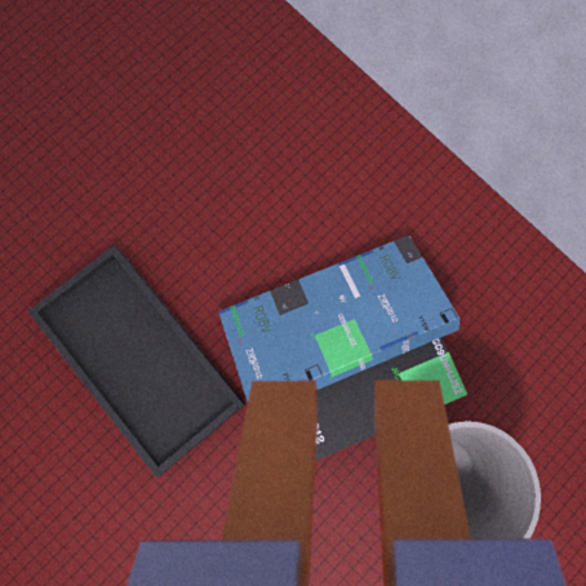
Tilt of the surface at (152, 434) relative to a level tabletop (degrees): 0
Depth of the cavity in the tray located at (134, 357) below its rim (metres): 0.01
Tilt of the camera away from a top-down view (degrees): 10
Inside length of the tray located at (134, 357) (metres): 0.14
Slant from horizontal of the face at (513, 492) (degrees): 83
